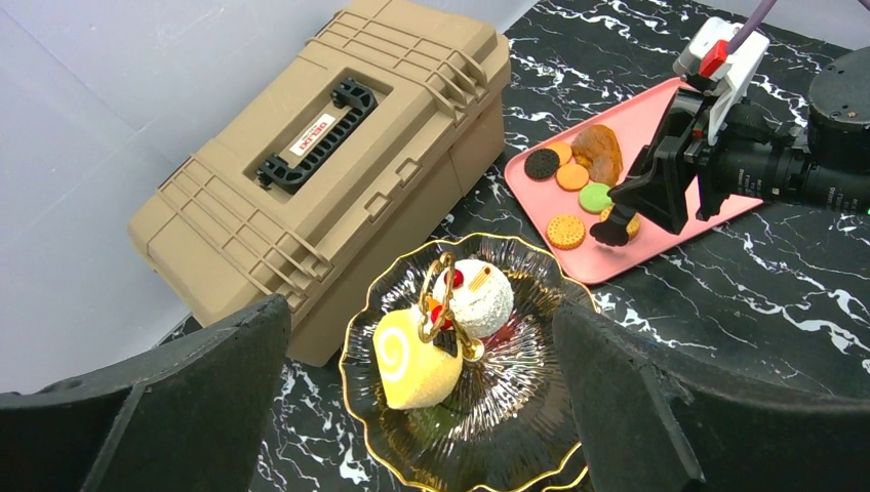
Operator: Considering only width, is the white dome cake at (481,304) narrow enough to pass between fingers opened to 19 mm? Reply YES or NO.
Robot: NO
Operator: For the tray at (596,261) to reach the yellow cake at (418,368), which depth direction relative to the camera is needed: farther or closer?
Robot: closer
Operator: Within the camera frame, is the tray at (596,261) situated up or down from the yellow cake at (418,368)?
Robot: up
